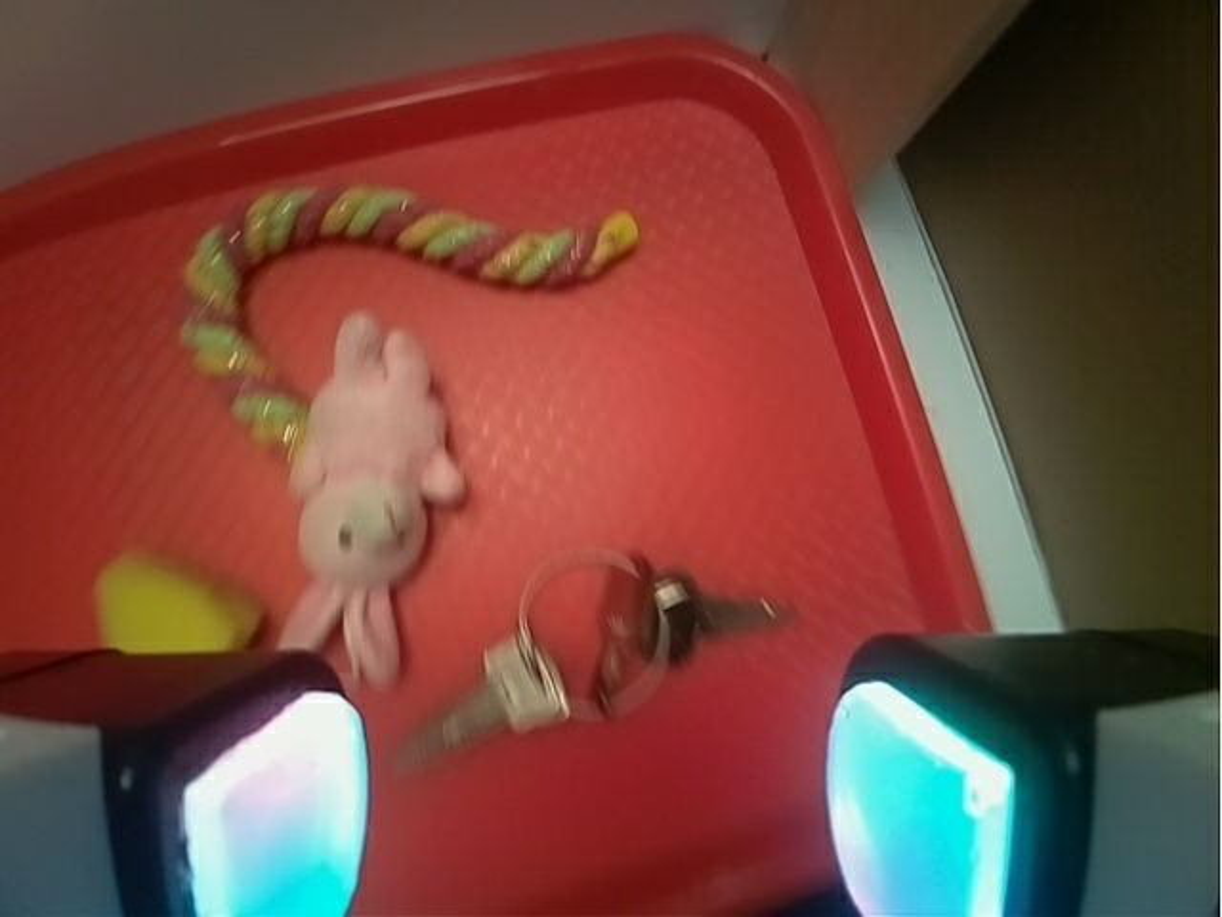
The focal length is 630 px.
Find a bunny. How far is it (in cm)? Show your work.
Position in the image: (365, 490)
Edges: (291, 470), (426, 520)
Apparent span = sqrt((426 - 291)^2 + (520 - 470)^2) = 144 px
Real span: about 5.5 cm
Distance from the camera = focal length * real span / apparent span = 630 * 5.5 / 144 = 24.1 cm
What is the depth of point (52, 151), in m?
0.24
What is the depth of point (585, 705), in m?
0.25
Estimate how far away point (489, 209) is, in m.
0.27
